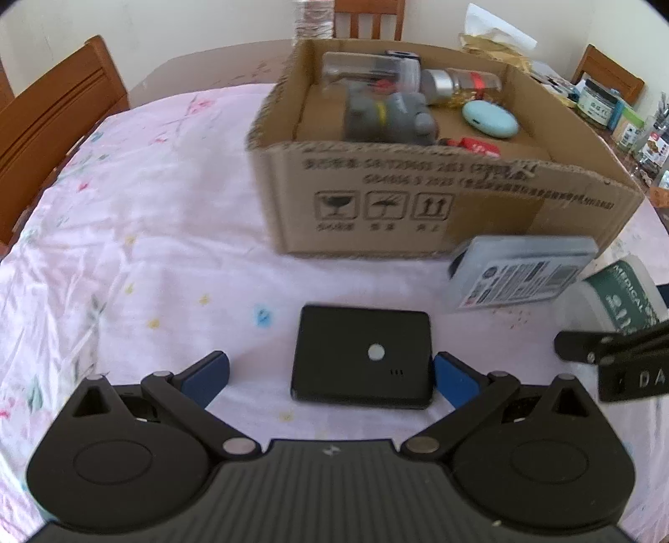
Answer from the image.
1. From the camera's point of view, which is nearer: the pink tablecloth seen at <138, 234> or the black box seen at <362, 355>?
black box
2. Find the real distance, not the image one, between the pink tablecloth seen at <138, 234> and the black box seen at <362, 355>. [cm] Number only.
17.6
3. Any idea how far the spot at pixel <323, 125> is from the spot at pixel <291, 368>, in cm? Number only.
20.2
